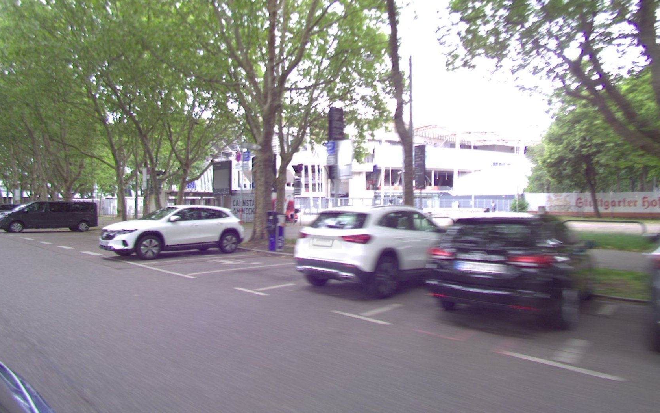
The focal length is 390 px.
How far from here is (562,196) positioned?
3563cm

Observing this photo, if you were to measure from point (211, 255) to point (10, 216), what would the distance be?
18398 mm

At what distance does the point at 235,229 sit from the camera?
1370 centimetres

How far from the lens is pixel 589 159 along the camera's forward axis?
31061 millimetres

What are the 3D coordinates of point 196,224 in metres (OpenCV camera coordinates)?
(-4.22, 0.56, 12.54)

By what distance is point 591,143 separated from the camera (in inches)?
1149

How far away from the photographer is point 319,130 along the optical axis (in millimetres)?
31733

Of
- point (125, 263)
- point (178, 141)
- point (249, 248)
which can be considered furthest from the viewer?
point (178, 141)

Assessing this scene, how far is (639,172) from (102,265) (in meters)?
46.2

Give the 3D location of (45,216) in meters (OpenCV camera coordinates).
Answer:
(-17.74, 0.62, 24.74)

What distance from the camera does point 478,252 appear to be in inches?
190

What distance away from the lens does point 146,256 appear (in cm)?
1134

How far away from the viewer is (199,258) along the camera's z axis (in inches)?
468

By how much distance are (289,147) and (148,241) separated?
62.2 ft

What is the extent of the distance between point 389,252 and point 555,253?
111 inches

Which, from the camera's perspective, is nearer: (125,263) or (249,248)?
(125,263)

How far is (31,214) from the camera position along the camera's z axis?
2419 centimetres

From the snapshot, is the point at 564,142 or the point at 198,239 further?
the point at 564,142

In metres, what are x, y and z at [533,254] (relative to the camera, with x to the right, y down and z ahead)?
(2.38, 0.55, 4.58)

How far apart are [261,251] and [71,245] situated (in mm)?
8218

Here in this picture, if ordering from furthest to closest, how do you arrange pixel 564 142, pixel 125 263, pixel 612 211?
1. pixel 612 211
2. pixel 564 142
3. pixel 125 263

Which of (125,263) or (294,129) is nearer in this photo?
(125,263)

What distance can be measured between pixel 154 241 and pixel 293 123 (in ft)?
68.1
